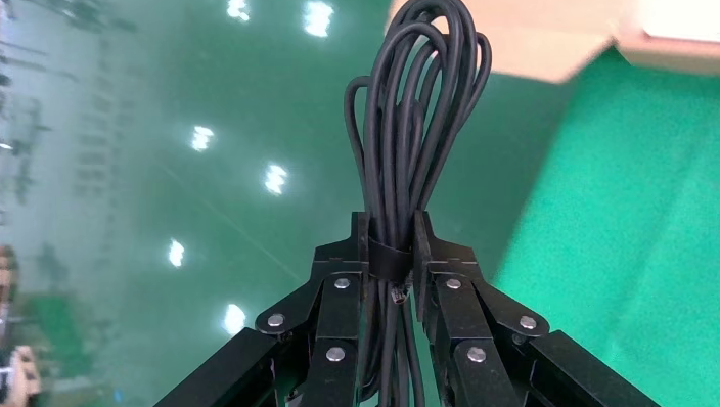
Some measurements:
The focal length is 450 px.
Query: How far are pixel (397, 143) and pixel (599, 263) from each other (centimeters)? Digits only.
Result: 27.7
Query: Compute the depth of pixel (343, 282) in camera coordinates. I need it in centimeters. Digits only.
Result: 12.3
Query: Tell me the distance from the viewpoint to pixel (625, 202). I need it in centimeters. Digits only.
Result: 34.6
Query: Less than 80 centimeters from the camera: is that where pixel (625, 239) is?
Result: yes
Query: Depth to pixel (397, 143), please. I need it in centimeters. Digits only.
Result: 15.8
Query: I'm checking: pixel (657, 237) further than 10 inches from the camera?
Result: yes
